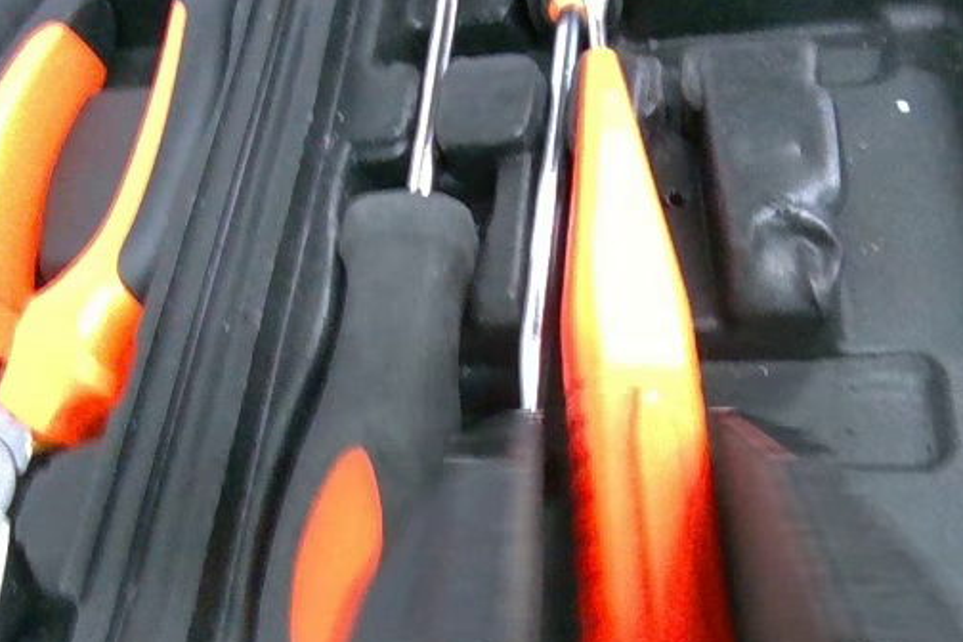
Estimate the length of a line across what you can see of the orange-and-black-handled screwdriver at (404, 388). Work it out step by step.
True span ≈ 1.9 cm
Edges: (327, 371), (458, 400)
Span in pixels = √((458 - 327)² + (400 - 371)²) = 134 px
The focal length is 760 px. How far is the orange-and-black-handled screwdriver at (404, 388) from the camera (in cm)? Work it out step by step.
Distance = focal length · true span / span in pixels = 760 · 1.9 / 134 = 10.8 cm
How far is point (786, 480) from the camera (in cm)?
7.2
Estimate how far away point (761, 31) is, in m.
0.152
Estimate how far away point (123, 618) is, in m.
0.099
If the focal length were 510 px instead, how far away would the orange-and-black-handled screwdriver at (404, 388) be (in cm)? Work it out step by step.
Distance = focal length · true span / span in pixels = 510 · 1.9 / 134 = 7.2 cm
